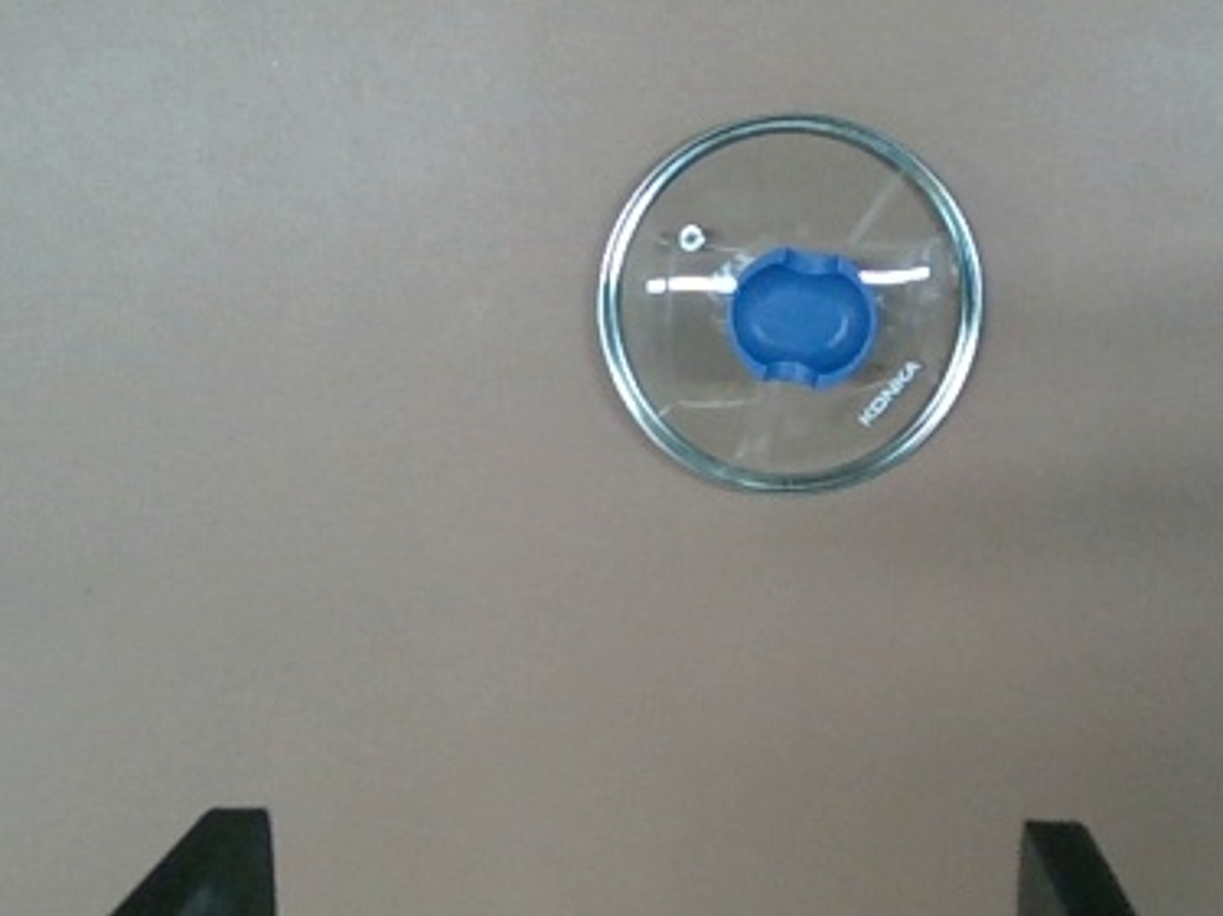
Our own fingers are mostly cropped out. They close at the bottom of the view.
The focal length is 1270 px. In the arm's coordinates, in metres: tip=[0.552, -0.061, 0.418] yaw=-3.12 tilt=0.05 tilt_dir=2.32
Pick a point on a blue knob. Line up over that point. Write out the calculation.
Blue knob: at (800, 304)
Where the gripper would land: (674, 434)
Gap right in the image ≈ 0.053 m
Gap up in the image ≈ 0.062 m
Image right, in the arm's axes = (cos(yaw), sin(yaw)) = (cos(-3.12), sin(-3.12)) = (-1.000, -0.022)
Image up, in the arm's axes = (-sin(yaw), cos(yaw)) = (0.022, -1.000)
Move = gap right * image right + gap up * image up = 0.053 * (-1.000, -0.022) + 0.062 * (0.022, -1.000) = (-0.052, -0.063) m
Goal = tip + move = (0.552, -0.061) + (-0.052, -0.063) = (0.500, -0.124) m
Length of the move = sqrt((-0.052)^2 + (-0.063)^2) = 0.082 m
Lined up before the move (within 0.02 m)? 0.082 >= 0.02, so no
